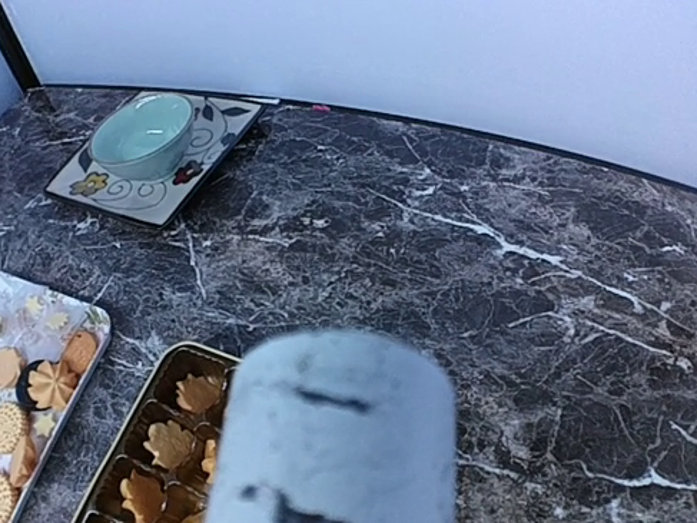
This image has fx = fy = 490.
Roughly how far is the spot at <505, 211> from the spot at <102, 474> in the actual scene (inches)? 15.7 in
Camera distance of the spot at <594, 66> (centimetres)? 42.8 cm
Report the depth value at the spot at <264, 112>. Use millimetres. 543 mm
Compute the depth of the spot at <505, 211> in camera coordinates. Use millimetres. 446 mm
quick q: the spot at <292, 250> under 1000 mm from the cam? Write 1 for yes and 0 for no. 1
